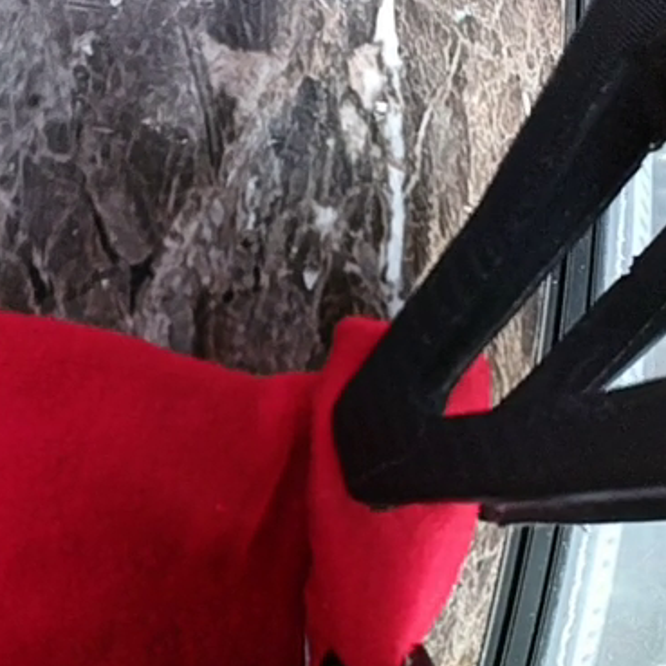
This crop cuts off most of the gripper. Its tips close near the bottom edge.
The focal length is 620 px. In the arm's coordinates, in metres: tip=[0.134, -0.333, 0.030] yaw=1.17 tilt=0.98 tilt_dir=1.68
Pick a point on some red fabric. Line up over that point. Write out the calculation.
Red fabric: pixel (37, 538)
Spot straight below the gripper: (293, 634)
Offset right in the image ≈ -0.047 m
Offset up in the image ≈ 0.031 m
Image right, in the arm's axes = (cos(yaw), sin(yaw)) = (cos(1.17), sin(1.17)) = (0.390, 0.921)
Image up, in the arm's axes = (-sin(yaw), cos(yaw)) = (-0.921, 0.390)
Move = offset right × image right + offset up × image up = -0.047 × (0.390, 0.921) + 0.031 × (-0.921, 0.390) = (-0.047, -0.031) m
Goal = tip + move = (0.134, -0.333) + (-0.047, -0.031) = (0.087, -0.364) m
Distance to move = √((-0.047)² + (-0.031)²) = 0.056 m
Lined up already (within 0.02 m)? 0.056 ≥ 0.02, so no
